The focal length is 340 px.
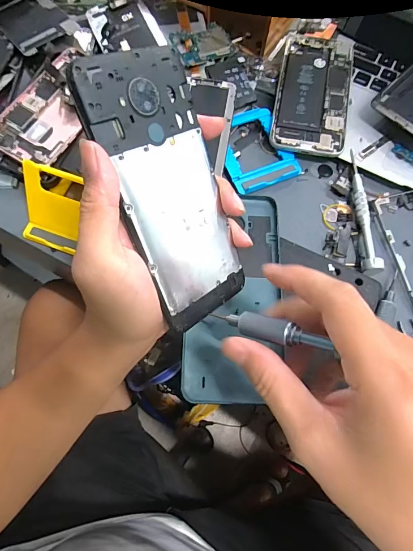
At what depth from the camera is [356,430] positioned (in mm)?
156

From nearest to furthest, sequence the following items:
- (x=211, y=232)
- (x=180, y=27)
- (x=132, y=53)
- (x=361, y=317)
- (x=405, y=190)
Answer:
1. (x=361, y=317)
2. (x=132, y=53)
3. (x=211, y=232)
4. (x=405, y=190)
5. (x=180, y=27)

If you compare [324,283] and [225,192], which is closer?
[324,283]

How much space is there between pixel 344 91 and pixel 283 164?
10.6cm

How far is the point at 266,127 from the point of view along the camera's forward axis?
35.4cm

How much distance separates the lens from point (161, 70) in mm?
206

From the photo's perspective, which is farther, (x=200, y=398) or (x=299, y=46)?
(x=299, y=46)

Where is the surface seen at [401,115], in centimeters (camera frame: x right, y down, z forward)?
(19.4, -15.9, 34.2)

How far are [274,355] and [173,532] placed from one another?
0.32 meters

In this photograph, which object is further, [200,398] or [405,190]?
[405,190]

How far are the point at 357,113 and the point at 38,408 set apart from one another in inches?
15.67

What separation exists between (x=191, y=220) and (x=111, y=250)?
0.06m

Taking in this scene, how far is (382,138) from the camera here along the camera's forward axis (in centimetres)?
35.2

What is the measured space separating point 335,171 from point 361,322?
228mm

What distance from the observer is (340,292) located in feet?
0.57

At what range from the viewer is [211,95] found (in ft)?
1.16

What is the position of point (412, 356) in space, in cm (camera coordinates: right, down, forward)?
(9.4, 3.7, 15.7)

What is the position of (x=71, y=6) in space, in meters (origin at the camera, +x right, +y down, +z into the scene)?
(-0.160, -0.318, 0.406)

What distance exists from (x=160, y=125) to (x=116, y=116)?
28 millimetres

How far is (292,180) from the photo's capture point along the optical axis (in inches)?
13.49

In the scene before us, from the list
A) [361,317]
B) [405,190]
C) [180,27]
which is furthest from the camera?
[180,27]

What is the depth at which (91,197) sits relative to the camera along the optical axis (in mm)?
186

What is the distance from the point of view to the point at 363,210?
32.2cm
